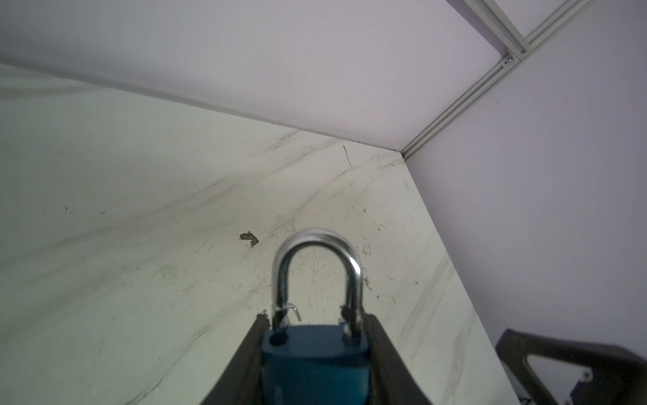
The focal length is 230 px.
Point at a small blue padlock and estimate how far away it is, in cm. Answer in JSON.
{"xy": [315, 357], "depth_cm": 7.1}
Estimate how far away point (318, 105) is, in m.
0.581
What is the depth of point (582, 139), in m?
0.505
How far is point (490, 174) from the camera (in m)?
0.646
